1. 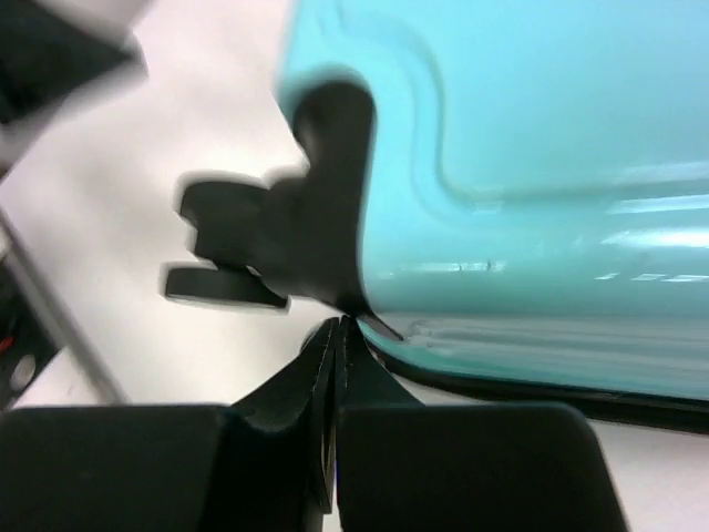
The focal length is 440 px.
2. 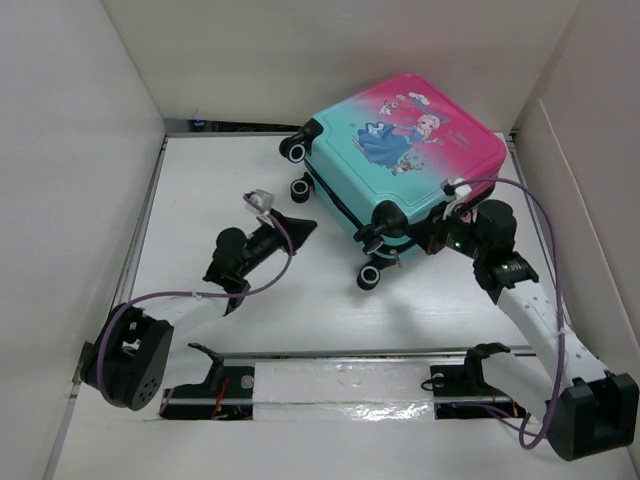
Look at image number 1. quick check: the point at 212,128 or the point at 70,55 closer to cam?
The point at 70,55.
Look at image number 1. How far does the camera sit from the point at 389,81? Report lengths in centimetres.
Approx. 12.1 cm.
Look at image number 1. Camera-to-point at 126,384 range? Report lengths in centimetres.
Approx. 41.8 cm.
